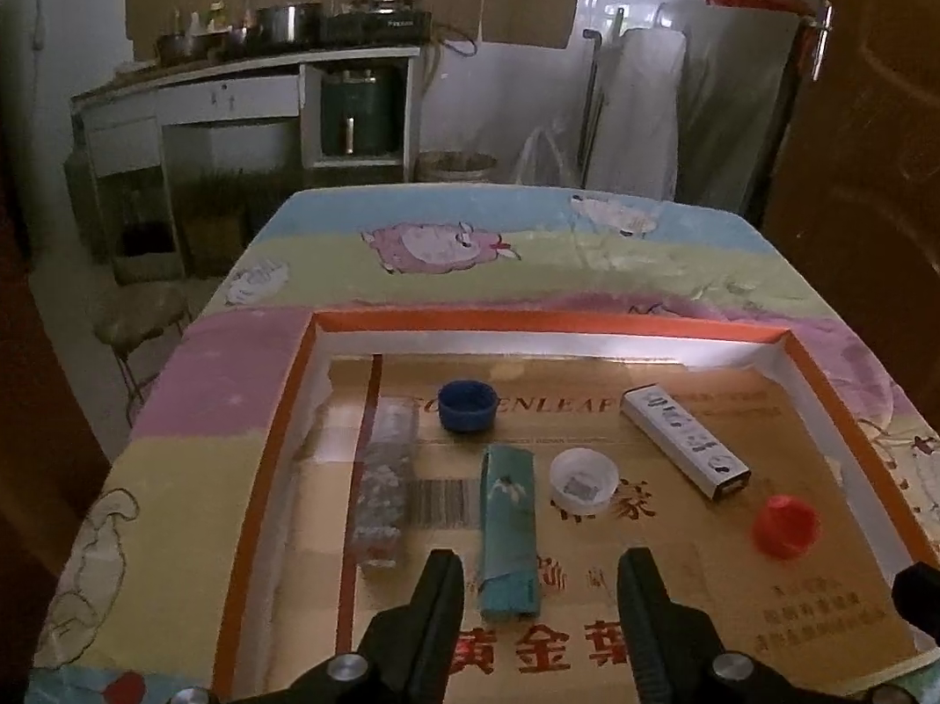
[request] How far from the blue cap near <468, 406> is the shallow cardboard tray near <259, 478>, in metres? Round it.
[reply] approximately 0.11 metres
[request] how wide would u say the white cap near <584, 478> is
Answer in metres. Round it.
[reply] approximately 0.03 metres
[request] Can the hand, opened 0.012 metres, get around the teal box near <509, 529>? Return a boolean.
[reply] false
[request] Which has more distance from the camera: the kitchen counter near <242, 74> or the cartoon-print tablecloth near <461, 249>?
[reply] the kitchen counter
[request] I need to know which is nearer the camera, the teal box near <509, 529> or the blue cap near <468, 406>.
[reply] the teal box
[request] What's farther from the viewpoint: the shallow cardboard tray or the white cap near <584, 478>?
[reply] the white cap
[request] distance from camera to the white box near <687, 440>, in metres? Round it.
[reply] approximately 0.26 metres
